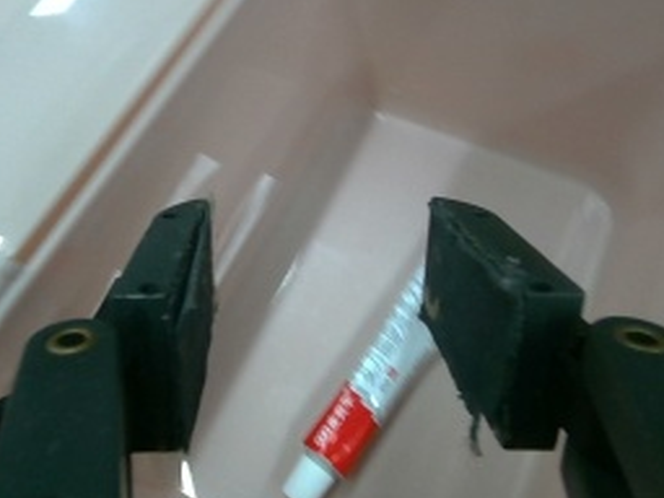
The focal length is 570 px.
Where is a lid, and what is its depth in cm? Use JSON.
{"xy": [309, 481], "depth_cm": 21.4}
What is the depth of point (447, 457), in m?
0.22
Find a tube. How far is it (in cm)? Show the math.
Position in the image: (395, 359)
Edges: (349, 382), (390, 409)
Apparent size = √((390 − 349)² + (409 − 382)²) = 49 px
Physical size ≈ 1.9 cm
Distance from the camera = focal length × physical size ÷ apparent size = 570 × 1.9 ÷ 49 = 22.1 cm
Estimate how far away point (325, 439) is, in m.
0.22
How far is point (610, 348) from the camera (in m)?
0.06
